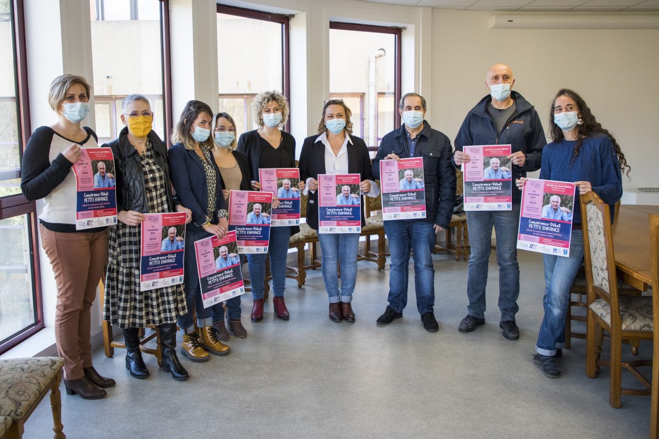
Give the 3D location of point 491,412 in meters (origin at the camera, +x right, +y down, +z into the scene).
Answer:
(0.79, 0.95, 2.82)

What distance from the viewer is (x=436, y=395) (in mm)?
3020

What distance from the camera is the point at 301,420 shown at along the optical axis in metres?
2.77

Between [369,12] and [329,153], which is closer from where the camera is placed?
[329,153]

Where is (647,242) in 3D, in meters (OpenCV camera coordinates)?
(1.79, 0.13, 3.23)

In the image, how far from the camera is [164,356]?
10.9 feet

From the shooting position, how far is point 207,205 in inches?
130

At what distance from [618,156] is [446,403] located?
6.01 feet

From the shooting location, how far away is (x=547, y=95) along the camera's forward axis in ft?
22.2

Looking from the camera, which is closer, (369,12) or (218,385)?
(218,385)

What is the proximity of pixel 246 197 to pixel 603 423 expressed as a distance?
2313 mm

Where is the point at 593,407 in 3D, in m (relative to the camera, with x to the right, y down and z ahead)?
(1.31, 0.93, 2.86)

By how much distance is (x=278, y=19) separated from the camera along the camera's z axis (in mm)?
5746

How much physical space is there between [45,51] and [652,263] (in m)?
3.33

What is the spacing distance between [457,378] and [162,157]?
6.63 feet

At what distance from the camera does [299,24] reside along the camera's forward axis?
18.9 ft

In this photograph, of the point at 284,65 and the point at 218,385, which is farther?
the point at 284,65

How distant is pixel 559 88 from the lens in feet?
22.2

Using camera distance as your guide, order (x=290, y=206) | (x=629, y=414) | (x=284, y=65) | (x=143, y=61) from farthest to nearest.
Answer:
(x=284, y=65)
(x=143, y=61)
(x=290, y=206)
(x=629, y=414)

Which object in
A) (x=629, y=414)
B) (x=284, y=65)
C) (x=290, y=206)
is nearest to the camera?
(x=629, y=414)

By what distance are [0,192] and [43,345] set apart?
3.03 feet

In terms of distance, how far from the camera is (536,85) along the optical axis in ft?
22.2

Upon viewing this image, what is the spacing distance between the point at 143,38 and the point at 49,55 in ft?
4.39
